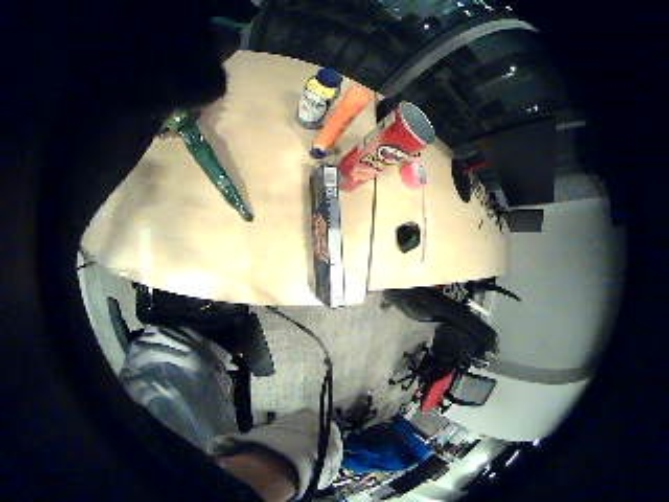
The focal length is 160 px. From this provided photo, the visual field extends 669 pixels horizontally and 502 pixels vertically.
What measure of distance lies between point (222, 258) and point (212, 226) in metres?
0.051

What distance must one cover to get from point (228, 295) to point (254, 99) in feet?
1.247

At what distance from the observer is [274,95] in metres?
0.275

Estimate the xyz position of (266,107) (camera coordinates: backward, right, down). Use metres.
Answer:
(-0.264, -0.146, -0.249)

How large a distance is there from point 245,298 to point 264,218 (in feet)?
0.426

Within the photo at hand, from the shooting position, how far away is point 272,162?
0.263 m

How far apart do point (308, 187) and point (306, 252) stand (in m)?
0.117

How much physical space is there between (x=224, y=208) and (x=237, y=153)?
0.331 feet

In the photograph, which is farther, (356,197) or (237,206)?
(356,197)

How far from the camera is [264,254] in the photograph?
9.46 inches

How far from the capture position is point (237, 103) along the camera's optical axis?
0.239m

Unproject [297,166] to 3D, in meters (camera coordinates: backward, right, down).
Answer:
(-0.283, -0.074, -0.116)

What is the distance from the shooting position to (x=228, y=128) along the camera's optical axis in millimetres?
231

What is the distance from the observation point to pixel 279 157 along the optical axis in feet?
0.881

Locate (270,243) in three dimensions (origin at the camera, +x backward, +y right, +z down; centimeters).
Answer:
(-24.7, -10.7, 2.4)

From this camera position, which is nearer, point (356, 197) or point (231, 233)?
point (231, 233)

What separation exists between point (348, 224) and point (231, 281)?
0.218m

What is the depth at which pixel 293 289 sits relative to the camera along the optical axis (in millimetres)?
253

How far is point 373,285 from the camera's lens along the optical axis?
0.969 ft

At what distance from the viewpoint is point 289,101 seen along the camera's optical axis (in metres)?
0.288

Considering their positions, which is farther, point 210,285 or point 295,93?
point 295,93
